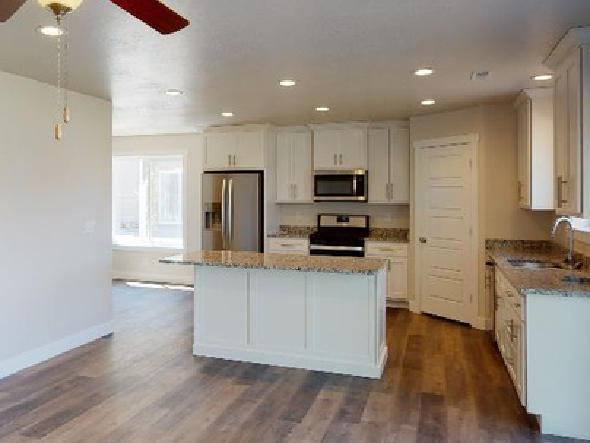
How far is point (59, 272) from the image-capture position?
4.92 meters

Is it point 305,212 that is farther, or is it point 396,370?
point 305,212

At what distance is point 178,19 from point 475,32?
2.17m

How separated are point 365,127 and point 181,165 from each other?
3117 millimetres

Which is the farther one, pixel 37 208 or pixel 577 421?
pixel 37 208

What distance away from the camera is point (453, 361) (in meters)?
5.11

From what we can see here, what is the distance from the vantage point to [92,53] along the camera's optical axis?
12.4ft

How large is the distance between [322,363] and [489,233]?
2748mm

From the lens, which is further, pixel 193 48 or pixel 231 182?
pixel 231 182

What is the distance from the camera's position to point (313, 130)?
7618 millimetres

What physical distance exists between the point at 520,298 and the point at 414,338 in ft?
7.33

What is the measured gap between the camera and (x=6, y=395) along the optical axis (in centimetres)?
383

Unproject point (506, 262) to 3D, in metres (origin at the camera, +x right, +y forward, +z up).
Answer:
(1.72, 5.00, -0.36)

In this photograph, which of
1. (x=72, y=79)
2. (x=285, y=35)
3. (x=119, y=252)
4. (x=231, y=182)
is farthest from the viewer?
(x=119, y=252)

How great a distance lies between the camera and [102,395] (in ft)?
12.9

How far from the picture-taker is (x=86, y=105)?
5268 mm

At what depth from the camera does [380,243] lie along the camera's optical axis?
7.46 m

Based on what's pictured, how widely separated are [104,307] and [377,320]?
2.80m

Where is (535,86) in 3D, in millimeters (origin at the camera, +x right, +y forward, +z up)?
(2068, 5381, 1171)

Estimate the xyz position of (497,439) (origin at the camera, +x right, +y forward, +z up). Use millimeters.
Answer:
(1170, 3486, -1303)

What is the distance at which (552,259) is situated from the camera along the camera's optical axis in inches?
212

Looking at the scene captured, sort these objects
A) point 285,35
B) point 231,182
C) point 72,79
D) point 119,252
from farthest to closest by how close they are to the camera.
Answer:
1. point 119,252
2. point 231,182
3. point 72,79
4. point 285,35

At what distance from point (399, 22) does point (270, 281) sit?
237 centimetres
